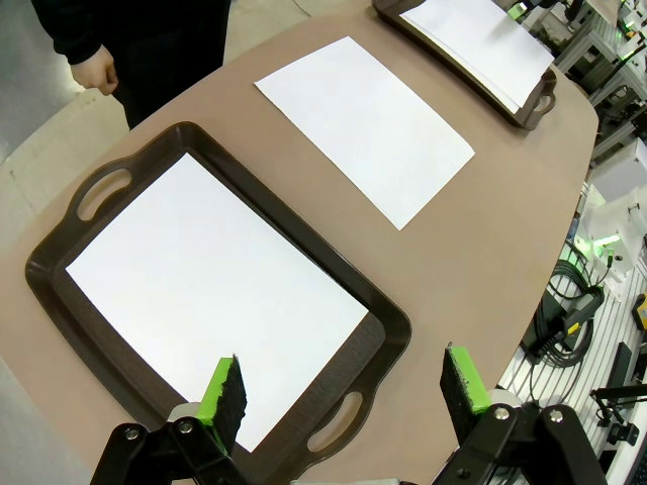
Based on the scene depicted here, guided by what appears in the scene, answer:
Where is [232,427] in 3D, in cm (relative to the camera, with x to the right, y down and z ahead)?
(-3.0, 6.0, 10.9)

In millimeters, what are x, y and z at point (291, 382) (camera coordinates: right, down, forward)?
(-34, 149, 380)

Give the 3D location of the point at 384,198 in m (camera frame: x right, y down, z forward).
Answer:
(0.082, -0.064, 0.483)

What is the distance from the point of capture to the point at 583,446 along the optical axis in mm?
70

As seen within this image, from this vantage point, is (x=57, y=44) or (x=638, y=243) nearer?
(x=57, y=44)

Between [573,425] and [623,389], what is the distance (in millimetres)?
697

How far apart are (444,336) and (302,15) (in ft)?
6.417

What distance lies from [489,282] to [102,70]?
723mm

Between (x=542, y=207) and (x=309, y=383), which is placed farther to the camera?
(x=542, y=207)

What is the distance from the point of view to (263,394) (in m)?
0.369

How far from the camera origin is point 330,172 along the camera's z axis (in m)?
0.476

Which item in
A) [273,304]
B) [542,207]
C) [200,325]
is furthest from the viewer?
[542,207]

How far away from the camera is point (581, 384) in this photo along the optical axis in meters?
0.663

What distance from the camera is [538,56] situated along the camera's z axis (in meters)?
0.696

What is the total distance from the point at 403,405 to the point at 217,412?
36.0 cm

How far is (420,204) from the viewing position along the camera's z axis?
493 mm

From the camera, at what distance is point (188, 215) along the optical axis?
408 millimetres

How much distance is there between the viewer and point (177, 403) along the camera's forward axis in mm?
343

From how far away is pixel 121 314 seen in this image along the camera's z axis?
0.357 meters

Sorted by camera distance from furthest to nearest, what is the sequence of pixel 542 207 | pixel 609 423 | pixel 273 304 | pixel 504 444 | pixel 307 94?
1. pixel 609 423
2. pixel 542 207
3. pixel 307 94
4. pixel 273 304
5. pixel 504 444

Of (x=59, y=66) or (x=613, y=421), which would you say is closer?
(x=613, y=421)

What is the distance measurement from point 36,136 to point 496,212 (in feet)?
5.978

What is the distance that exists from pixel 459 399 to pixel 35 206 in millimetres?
1661
